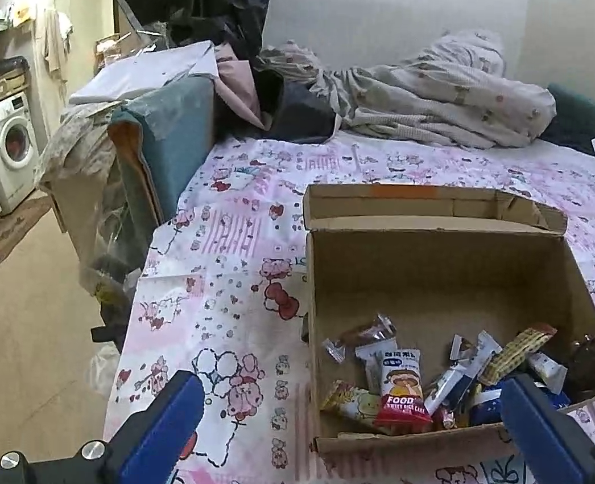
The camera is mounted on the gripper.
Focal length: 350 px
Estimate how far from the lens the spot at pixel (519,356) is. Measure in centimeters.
27.7 cm.
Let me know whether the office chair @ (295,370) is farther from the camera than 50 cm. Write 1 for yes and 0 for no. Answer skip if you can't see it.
skip
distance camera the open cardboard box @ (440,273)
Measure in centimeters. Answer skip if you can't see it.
36.1 cm.
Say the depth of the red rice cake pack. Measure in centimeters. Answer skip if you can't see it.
24.5 cm.
